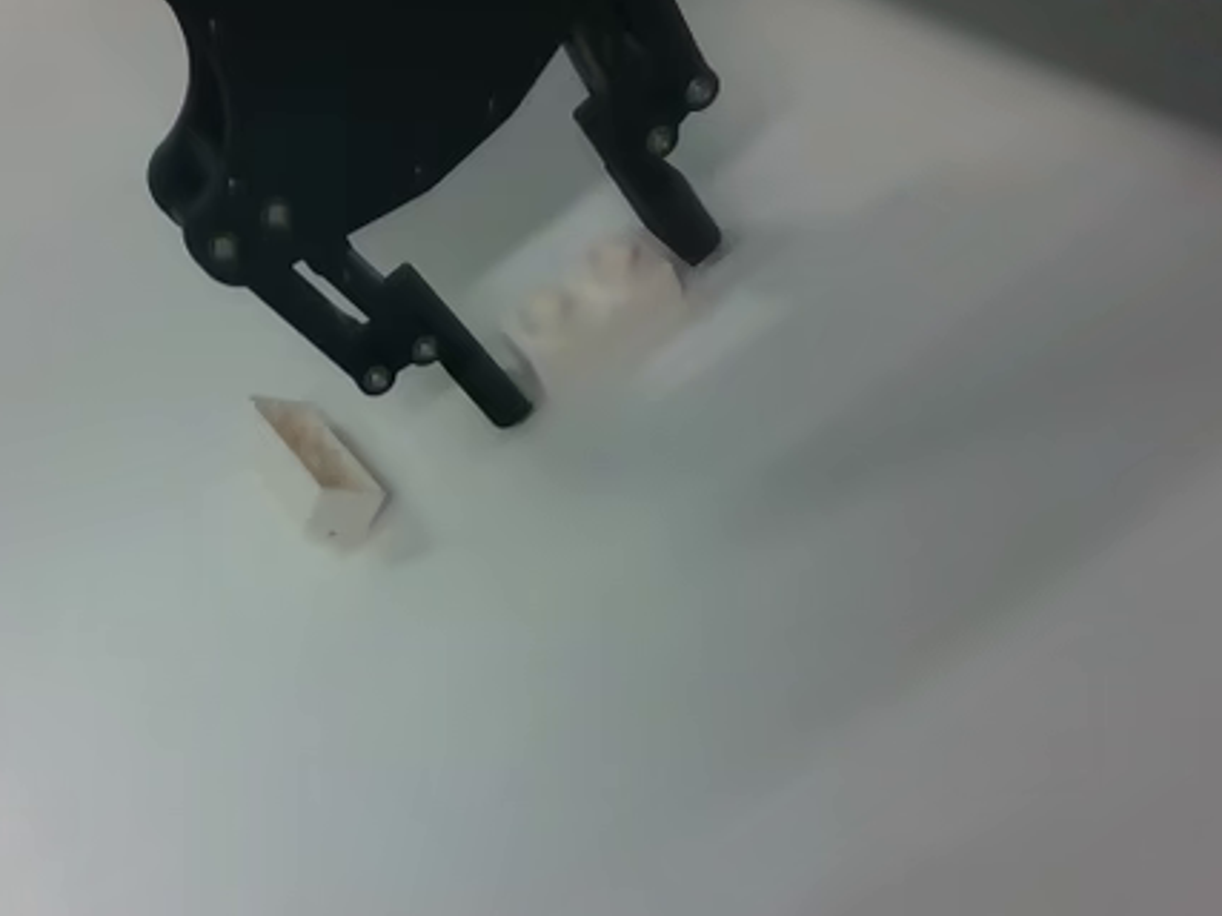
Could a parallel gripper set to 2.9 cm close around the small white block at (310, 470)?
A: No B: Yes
B: Yes

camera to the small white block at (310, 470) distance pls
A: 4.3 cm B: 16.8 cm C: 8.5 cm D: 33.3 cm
D: 33.3 cm

